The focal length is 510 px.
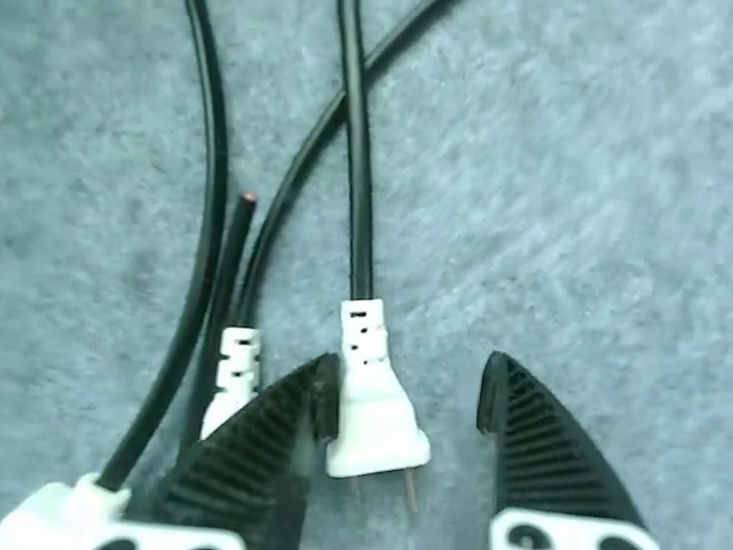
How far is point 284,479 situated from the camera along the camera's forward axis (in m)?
0.089

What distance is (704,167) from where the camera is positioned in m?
0.133

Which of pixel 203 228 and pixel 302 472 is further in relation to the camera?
pixel 203 228

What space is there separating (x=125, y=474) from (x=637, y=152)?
144 mm

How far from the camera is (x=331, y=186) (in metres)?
0.127

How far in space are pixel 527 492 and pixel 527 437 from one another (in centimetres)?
1.3

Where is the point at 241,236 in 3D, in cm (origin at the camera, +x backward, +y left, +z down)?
(-12.0, 3.2, -0.9)

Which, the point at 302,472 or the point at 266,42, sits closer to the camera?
the point at 302,472

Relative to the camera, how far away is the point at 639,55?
0.433 ft

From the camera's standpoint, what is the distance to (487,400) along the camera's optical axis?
0.108 meters

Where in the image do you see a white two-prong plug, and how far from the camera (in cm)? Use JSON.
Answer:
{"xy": [372, 401], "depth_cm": 11.2}

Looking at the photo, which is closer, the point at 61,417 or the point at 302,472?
the point at 302,472

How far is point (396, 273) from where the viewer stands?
0.128 metres

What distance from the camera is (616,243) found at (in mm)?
132

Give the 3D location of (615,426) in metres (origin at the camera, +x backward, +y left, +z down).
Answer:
(-0.131, -0.059, 0.038)

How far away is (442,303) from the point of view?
129mm

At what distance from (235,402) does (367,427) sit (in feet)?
0.096
